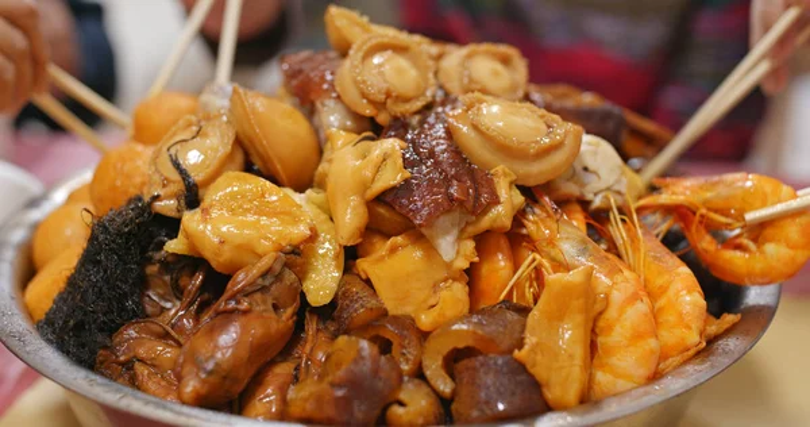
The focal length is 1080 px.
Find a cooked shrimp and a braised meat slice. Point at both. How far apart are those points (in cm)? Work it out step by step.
Cooked shrimp: pixel (620, 311), depth ~ 50.1 cm
Braised meat slice: pixel (436, 170), depth ~ 51.6 cm
Gap in the image plane ~ 10.7 cm
Depth gap = 51.6 - 50.1 = 1.5 cm
Straight-line distance = sqrt(gap in the image plane**2 + depth gap**2) = sqrt(10.7**2 + 1.5**2) = 10.8 cm
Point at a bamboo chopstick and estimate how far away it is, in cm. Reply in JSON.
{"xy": [87, 96], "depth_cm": 69.0}
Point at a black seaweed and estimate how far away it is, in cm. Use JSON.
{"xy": [105, 281], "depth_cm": 52.6}
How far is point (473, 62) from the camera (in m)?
0.609
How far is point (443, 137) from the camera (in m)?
0.537
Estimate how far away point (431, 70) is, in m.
0.597
